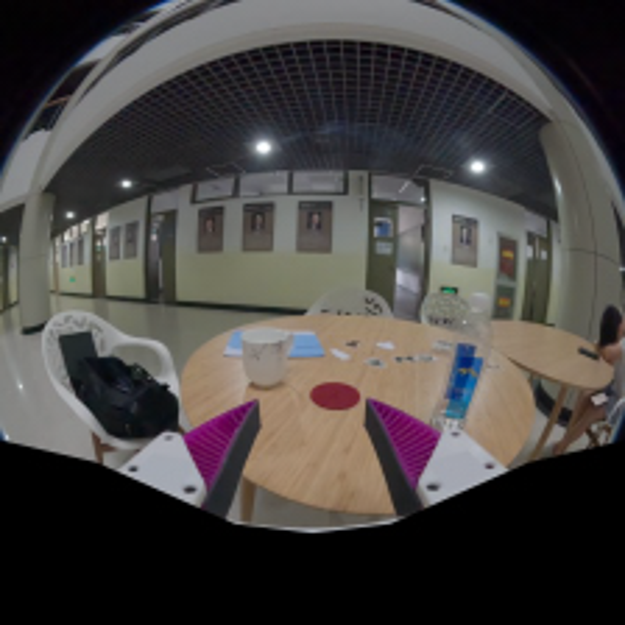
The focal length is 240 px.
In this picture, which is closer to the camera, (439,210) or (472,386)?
(472,386)

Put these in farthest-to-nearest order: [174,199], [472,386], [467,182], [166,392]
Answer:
[174,199]
[467,182]
[166,392]
[472,386]

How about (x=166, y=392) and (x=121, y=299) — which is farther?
(x=121, y=299)

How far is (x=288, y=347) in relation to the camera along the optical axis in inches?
17.51

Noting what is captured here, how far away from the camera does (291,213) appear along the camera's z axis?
12.160ft

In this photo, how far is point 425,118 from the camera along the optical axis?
5.217ft

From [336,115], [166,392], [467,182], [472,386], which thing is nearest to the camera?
[472,386]

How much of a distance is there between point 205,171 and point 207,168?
16.8 cm

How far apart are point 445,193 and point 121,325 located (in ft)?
18.148

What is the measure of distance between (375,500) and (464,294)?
4291mm

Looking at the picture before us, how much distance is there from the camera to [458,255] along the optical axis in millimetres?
3489

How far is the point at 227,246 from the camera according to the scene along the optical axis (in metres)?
3.907

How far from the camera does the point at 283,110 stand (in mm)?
1707

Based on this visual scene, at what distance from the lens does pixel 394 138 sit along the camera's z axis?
2.138 meters

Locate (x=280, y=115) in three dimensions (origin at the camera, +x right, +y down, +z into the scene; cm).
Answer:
(-32.0, -193.0, 180.5)

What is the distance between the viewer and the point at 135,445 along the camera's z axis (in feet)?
1.530

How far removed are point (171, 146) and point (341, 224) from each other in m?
2.793

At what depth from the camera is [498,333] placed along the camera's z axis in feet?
2.609

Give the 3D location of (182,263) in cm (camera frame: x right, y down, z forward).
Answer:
(-241.6, -88.8, 402.4)

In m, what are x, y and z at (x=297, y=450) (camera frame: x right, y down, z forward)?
(-0.021, 0.183, 0.283)

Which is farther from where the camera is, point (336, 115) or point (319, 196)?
point (319, 196)

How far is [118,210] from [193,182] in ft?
7.489

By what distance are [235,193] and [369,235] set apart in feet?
7.752
